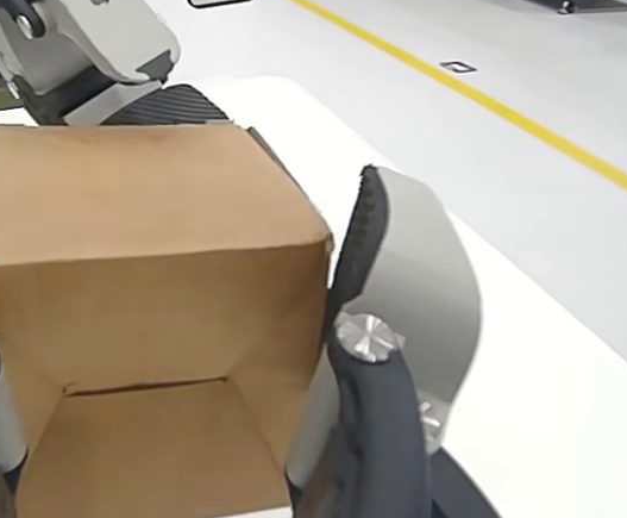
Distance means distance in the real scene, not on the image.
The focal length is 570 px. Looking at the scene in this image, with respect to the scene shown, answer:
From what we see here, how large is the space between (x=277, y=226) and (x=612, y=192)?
7.579 ft

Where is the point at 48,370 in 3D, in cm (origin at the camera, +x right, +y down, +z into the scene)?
(-4.9, 2.1, 10.0)

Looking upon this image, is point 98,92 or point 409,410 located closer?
point 409,410

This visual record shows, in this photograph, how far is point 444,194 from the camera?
6.508ft

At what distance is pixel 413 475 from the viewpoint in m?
0.074

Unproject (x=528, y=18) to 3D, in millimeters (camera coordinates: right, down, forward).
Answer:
(1347, -1526, 3821)

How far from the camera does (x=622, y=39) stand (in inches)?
146.94

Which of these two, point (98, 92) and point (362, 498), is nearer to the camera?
point (362, 498)

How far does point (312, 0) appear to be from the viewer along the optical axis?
11.681 feet

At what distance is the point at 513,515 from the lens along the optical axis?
1.009 feet

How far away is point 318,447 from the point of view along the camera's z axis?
0.092 meters

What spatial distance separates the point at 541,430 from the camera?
35.0cm

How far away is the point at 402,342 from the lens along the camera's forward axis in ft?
0.291

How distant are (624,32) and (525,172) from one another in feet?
7.635

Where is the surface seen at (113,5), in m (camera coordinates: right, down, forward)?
(-0.058, -0.075, 0.154)

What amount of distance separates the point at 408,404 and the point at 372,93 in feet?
8.472

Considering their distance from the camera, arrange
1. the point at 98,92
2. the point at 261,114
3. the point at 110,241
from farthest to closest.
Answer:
the point at 261,114 > the point at 98,92 > the point at 110,241

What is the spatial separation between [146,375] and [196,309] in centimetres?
1.7

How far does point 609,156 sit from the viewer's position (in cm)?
240.8

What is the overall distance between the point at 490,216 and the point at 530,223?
0.119 m

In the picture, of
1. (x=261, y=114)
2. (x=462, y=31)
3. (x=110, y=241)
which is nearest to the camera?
(x=110, y=241)

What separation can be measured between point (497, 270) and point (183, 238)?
379mm
